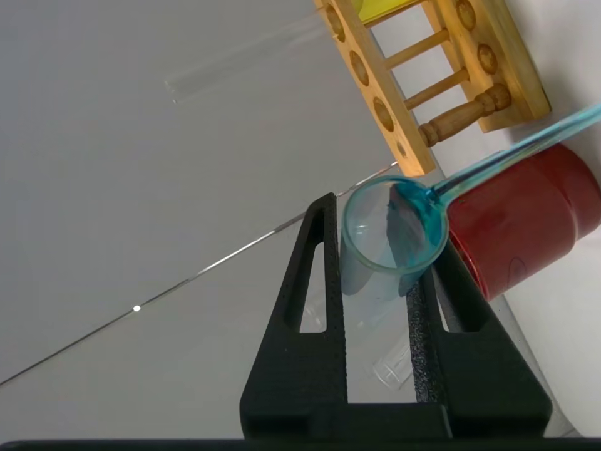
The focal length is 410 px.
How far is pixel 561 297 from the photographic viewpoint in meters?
0.335

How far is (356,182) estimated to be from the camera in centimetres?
44.9

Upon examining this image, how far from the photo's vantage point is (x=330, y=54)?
0.434 meters

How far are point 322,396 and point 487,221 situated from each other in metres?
0.184

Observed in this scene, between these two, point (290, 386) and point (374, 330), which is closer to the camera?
point (290, 386)

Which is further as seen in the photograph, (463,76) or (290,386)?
(463,76)

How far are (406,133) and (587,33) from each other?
0.316ft

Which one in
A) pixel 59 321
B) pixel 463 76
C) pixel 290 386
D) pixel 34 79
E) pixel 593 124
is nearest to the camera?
pixel 290 386

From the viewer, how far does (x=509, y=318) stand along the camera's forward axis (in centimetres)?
47.6

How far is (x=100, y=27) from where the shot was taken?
41.8cm

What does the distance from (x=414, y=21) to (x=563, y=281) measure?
251 millimetres

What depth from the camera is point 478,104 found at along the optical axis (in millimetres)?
237

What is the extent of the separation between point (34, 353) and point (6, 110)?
0.826 feet

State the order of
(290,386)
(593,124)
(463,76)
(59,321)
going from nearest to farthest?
(290,386), (593,124), (463,76), (59,321)

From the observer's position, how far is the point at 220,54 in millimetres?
429

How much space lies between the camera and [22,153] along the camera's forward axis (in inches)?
16.79

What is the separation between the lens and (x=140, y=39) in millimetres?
422

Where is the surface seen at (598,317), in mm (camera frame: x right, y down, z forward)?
(233, 72, 294)

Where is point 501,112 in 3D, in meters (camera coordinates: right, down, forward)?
(0.132, -0.074, 0.253)

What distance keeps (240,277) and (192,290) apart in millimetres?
54

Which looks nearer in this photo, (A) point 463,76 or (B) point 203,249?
(A) point 463,76

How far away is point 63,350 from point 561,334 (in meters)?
0.517

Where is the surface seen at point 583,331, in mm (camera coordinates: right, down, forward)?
(245, 92, 329)
